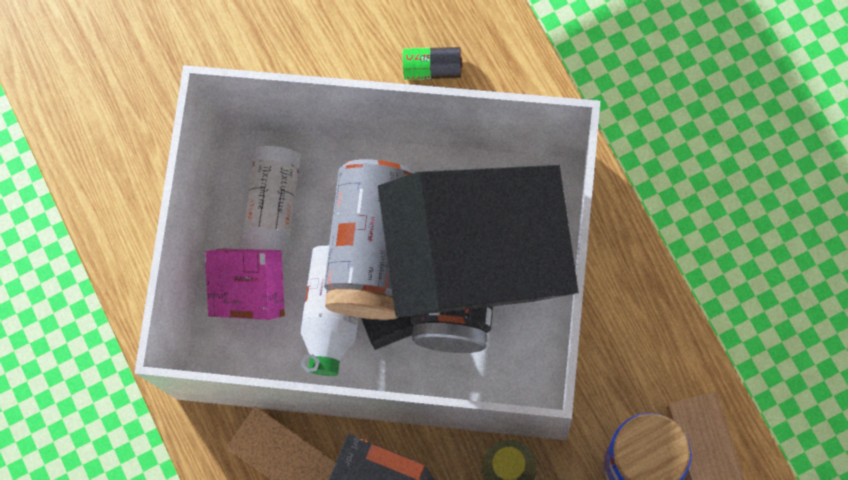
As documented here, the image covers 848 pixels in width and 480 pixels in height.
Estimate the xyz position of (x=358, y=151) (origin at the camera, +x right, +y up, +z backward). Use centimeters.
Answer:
(-6.9, 9.3, -160.5)

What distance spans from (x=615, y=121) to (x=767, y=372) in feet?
1.448

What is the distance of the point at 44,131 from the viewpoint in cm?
163.7

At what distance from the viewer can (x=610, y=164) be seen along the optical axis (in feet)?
5.205

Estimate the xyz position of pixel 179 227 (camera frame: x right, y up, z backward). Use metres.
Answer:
(-0.238, 0.012, -1.478)

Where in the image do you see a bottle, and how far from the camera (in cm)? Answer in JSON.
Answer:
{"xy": [271, 199], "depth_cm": 154.9}

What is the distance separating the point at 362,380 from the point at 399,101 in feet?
0.948

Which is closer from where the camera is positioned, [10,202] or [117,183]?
[117,183]

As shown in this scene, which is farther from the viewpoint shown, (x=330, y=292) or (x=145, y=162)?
(x=145, y=162)

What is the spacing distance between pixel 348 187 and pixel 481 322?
18.1 centimetres

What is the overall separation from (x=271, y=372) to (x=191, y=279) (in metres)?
0.125

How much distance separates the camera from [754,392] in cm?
221.0

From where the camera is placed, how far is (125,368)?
227.9 cm

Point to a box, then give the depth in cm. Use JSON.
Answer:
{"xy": [278, 450], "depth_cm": 148.8}

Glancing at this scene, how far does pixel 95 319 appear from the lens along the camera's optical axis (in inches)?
90.57

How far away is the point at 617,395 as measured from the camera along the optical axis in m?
1.528

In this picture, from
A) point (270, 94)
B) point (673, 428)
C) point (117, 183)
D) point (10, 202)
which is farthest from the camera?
point (10, 202)

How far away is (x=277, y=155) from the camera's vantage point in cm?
156.0

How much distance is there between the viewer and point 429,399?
136.8 centimetres
